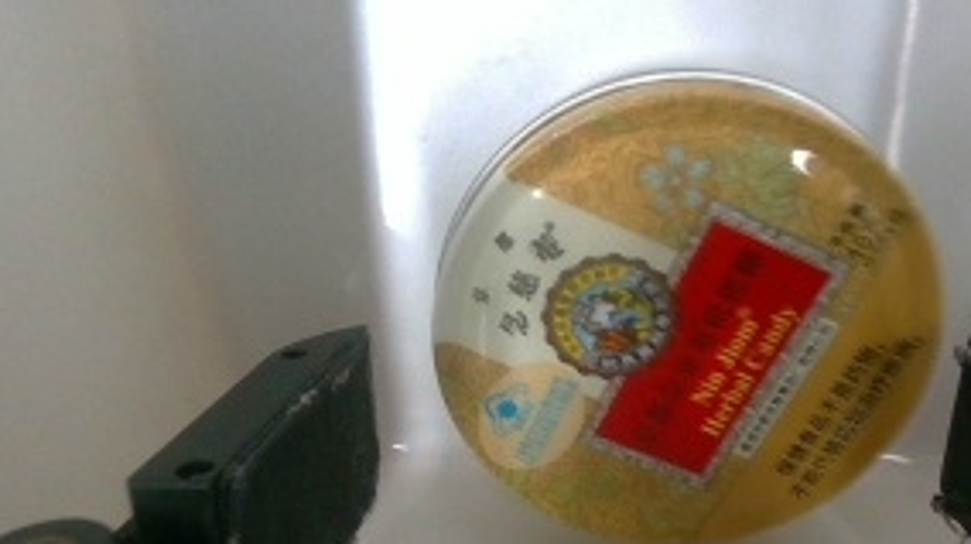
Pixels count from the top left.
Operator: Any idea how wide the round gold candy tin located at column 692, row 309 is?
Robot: 0.067 m
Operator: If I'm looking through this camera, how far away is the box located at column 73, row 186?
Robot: 0.121 m
